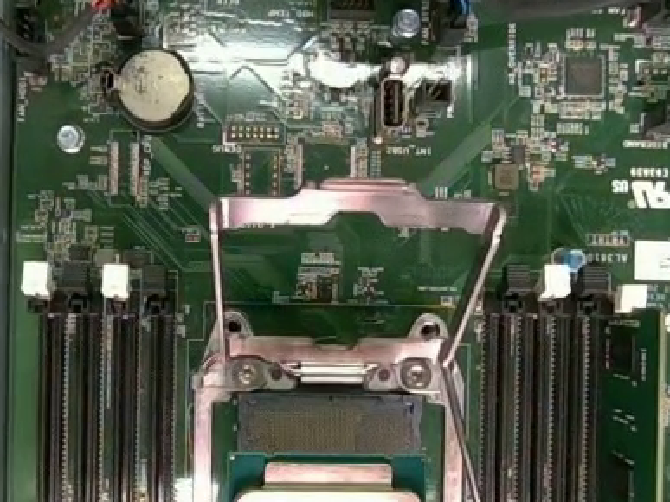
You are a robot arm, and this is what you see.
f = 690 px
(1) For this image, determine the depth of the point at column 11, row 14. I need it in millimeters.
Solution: About 186 millimeters.
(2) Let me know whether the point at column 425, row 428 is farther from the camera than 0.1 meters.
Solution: Yes
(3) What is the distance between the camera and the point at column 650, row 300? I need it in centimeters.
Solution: Roughly 20.4 centimeters from the viewpoint.
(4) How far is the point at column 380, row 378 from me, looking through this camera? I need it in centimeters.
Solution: Looks like 18.8 centimeters.
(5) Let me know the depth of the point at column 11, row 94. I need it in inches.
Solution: Looks like 7.4 inches.
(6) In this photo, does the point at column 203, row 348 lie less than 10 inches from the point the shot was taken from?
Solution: Yes
